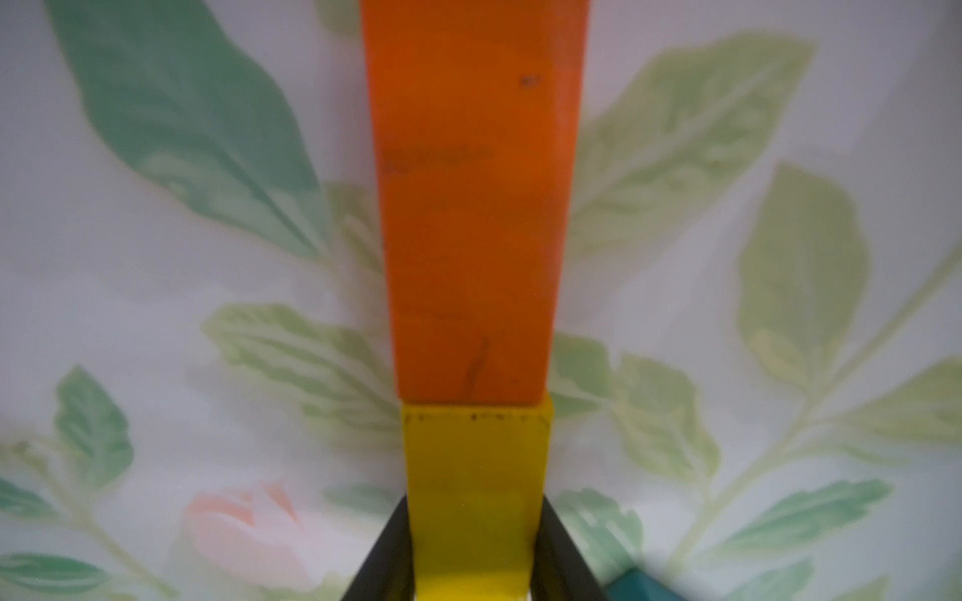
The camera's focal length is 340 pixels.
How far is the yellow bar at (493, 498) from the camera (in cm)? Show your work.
Actual size ≈ 3.0 cm
Edge pixels: (408, 504), (543, 496)
Apparent size = √((543 − 408)² + (504 − 496)²) = 135 px
Distance = focal length × actual size ÷ apparent size = 340 × 3.0 ÷ 135 = 7.6 cm
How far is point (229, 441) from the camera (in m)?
0.09
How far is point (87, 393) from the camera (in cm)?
8.1
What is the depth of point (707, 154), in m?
0.06
